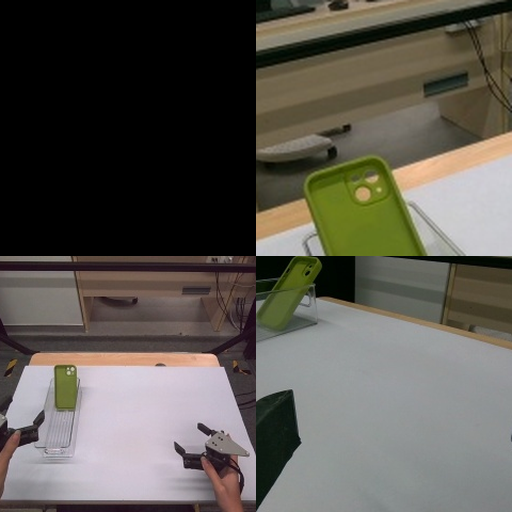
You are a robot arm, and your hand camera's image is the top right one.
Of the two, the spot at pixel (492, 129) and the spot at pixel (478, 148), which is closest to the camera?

spot at pixel (478, 148)

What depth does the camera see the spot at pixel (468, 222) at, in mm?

427

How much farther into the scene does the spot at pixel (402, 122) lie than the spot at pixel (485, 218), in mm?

1885

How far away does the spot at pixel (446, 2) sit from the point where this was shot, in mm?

1545

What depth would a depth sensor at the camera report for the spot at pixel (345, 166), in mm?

342

